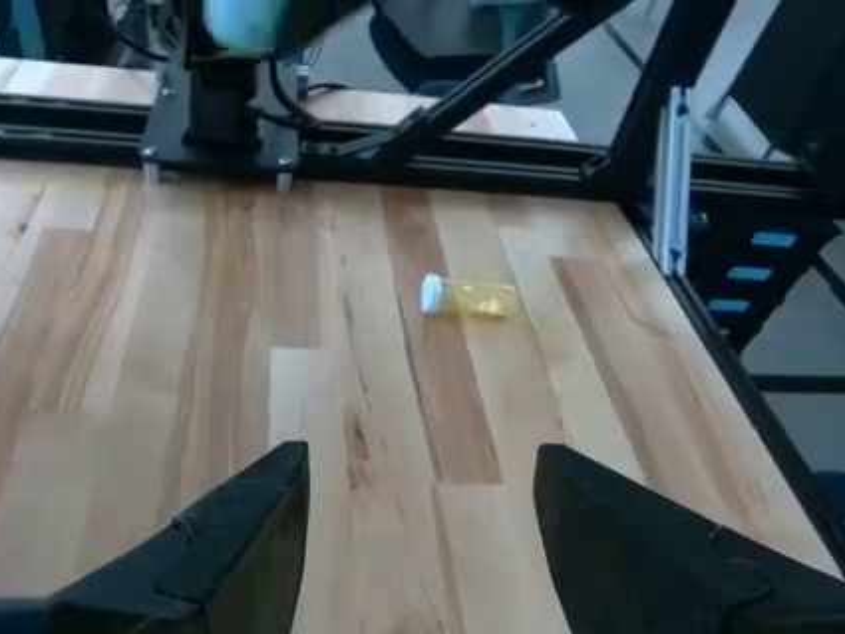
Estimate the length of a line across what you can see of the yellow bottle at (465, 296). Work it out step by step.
Real size ≈ 7.1 cm
Edge pixels: (421, 293), (518, 300)
Size in the image = √((518 − 421)² + (300 − 293)²) = 97 px
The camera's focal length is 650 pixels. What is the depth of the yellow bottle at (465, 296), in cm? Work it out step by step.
Depth = focal length × real size / size in the image = 650 × 7.1 / 97 = 47.6 cm
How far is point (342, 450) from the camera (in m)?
0.361
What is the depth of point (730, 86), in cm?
300.2
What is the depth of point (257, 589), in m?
0.072
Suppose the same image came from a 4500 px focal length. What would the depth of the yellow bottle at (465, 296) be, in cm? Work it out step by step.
Depth = focal length × real size / size in the image = 4500 × 7.1 / 97 = 329.4 cm
